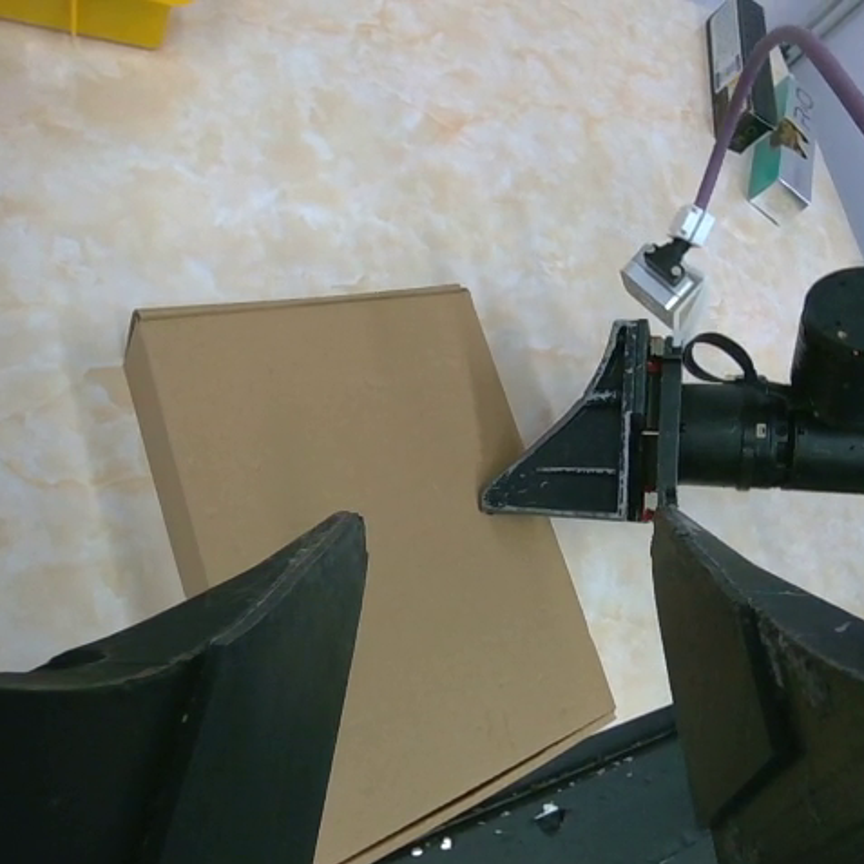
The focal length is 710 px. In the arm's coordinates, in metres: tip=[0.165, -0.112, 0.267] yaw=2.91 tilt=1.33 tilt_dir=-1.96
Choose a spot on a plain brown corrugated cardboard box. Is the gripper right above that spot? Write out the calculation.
Plain brown corrugated cardboard box: pixel (288, 415)
Going straight down, the gripper lands at: (250, 652)
Error right in the picture ≈ -0.009 m, ignoring height (the point only appears right of the landing spot because of the viewpoint)
Error up in the picture ≈ 0.103 m
Picture right, in the arm's axes = (cos(yaw), sin(yaw)) = (cos(2.91), sin(2.91)) = (-0.973, 0.230)
Picture up, in the arm's axes = (-sin(yaw), cos(yaw)) = (-0.230, -0.973)
Move = error right × picture right + error up × picture up = -0.009 × (-0.973, 0.230) + 0.103 × (-0.230, -0.973) = (-0.015, -0.102) m
Target = tip + move = (0.165, -0.112) + (-0.015, -0.102) = (0.150, -0.214) m
Length of the move = √((-0.015)² + (-0.102)²) = 0.103 m
Lined up (within 0.02 m)? 0.103 ≥ 0.02, so no
